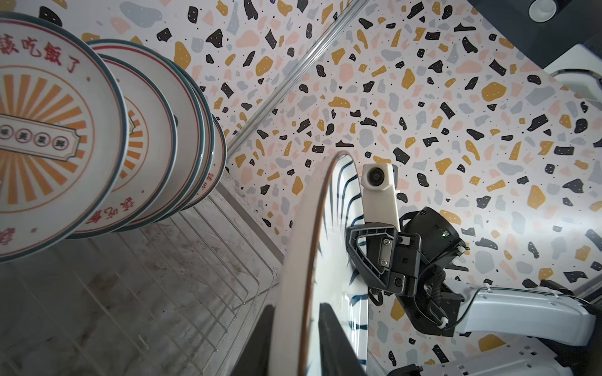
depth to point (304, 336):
6.2 cm
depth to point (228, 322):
32.8 cm
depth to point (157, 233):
34.0 cm
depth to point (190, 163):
24.2 cm
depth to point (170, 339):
25.1 cm
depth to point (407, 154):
71.4 cm
